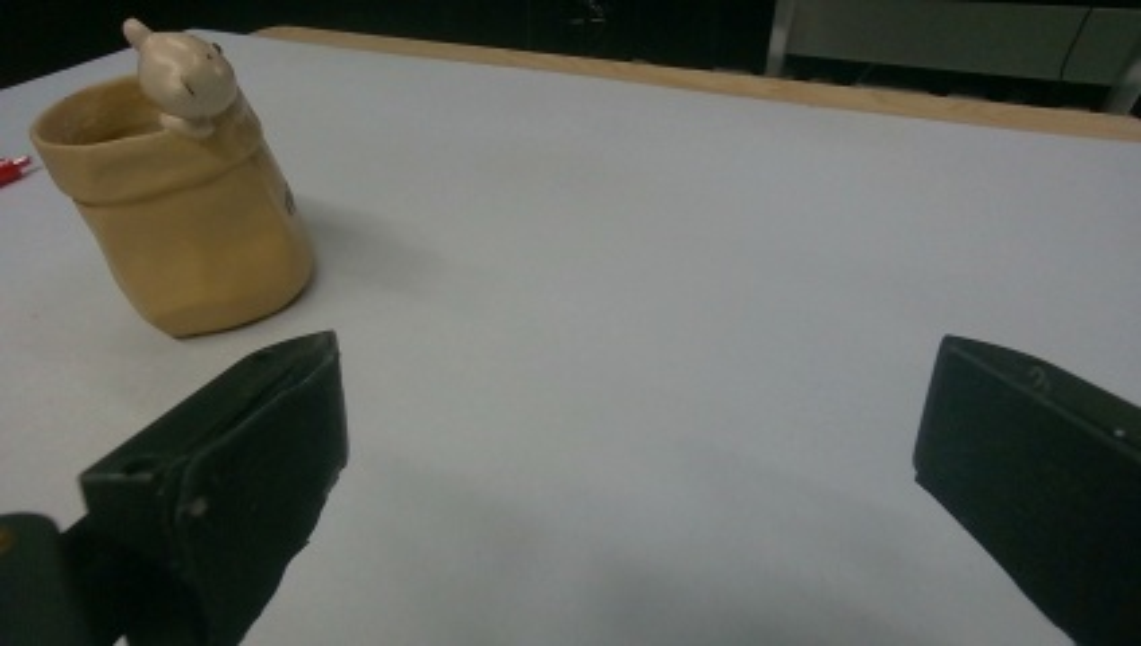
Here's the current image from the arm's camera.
the tan pot length:
107mm
